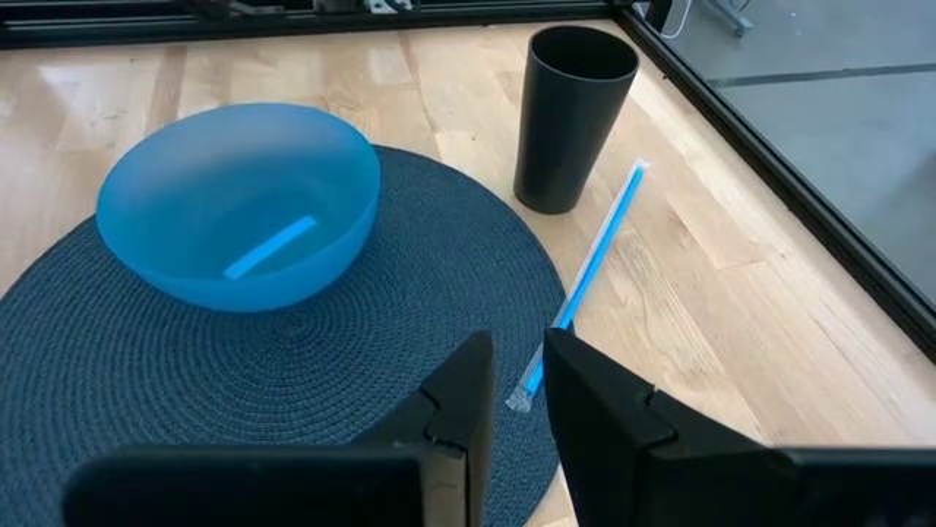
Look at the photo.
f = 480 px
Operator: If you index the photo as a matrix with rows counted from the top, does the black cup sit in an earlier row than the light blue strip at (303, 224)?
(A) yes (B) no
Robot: (A)
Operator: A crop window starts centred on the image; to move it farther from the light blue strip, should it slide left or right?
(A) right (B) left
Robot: (A)
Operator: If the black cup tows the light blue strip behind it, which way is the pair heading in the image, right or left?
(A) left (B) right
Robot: (B)
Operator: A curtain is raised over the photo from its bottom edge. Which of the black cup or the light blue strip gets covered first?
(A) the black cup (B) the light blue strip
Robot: (B)
